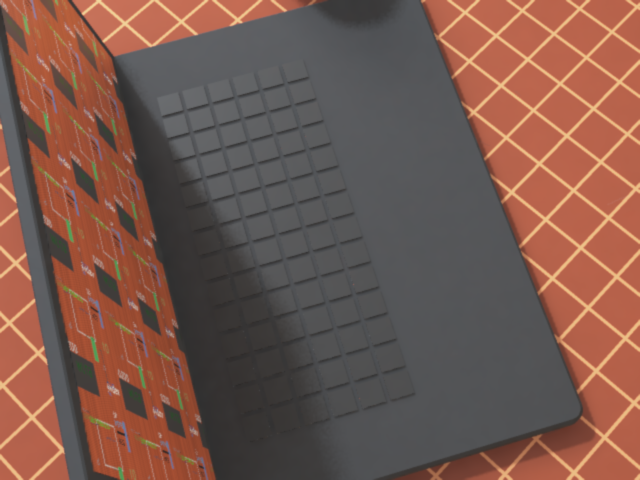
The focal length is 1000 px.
In this picture, how far from the camera is the point at column 153, row 363 (centimeters)? Don't use digits. Fifty-seven centimetres
Under 88 centimetres from the camera, the point at column 433, row 401? Yes
How far away from the viewer does the laptop seen at column 269, row 250 sit (centimeters)? Don't use digits. Sixty-nine centimetres
Estimate the camera's range to the point at column 461, row 373. Answer in centimeters. Don't use digits. Sixty-five centimetres
What distance separates the point at column 290, row 89 from the camera (centimeters)? Don't use digits. Seventy-three centimetres
So how far is the point at column 131, row 126 from the laptop seen at column 269, row 250 (centimeters)? Don't use digits. Fourteen centimetres
Please report the distance between the lens and the point at column 460, row 278. Answer in centimeters. Don't use digits. Sixty-eight centimetres
